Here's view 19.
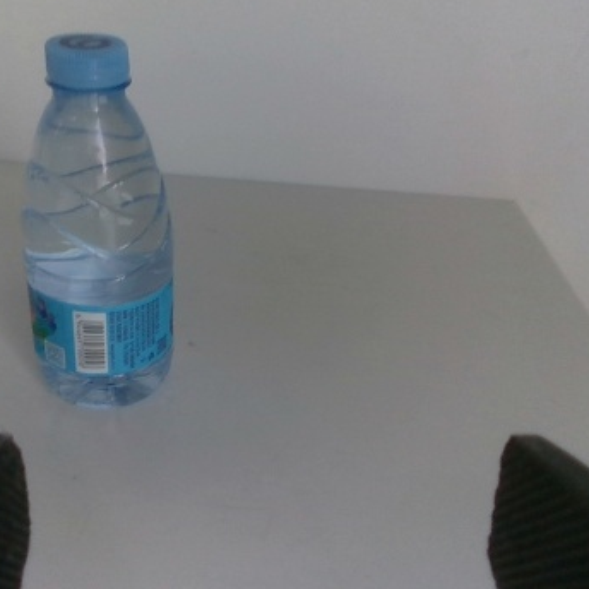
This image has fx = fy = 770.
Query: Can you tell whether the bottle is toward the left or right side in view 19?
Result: left
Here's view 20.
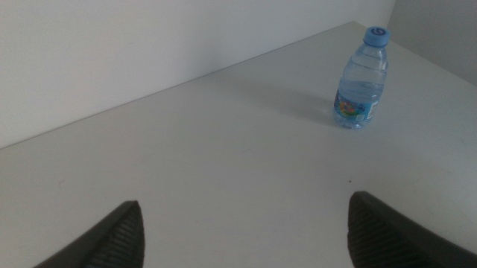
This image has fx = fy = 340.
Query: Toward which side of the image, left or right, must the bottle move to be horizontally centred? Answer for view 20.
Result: left
